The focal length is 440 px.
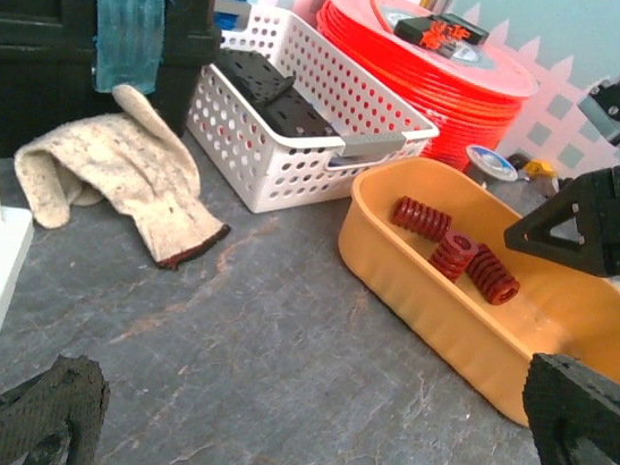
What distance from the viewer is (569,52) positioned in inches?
25.46

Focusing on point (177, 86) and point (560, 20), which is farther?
point (560, 20)

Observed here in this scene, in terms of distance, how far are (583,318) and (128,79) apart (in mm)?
424

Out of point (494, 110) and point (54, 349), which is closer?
point (54, 349)

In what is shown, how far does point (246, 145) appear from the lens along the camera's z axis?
36.6 centimetres

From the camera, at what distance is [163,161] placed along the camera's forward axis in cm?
35.2

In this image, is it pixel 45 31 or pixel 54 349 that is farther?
pixel 45 31

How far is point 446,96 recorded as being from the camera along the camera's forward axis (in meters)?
0.515

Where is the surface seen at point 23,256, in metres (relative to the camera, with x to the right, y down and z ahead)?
(-0.181, 0.016, 0.279)

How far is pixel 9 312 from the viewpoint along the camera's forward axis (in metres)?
0.256

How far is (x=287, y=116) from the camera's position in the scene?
1.571 ft

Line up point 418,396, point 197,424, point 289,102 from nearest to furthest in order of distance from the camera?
point 197,424 < point 418,396 < point 289,102

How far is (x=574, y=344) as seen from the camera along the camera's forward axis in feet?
1.267

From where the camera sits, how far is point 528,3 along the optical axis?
67.8 centimetres

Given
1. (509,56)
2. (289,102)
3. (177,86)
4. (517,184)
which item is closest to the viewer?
(177,86)

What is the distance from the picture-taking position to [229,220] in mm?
377

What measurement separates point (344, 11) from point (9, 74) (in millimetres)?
378

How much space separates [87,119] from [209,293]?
0.499 feet

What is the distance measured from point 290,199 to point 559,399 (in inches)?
12.87

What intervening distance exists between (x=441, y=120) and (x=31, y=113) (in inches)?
16.44

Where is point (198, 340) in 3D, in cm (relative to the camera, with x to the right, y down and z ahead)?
(-7.1, 6.9, 28.2)

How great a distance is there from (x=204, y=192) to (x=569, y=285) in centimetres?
33.7

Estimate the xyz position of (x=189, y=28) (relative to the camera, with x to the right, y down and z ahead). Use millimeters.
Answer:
(-90, -153, 335)
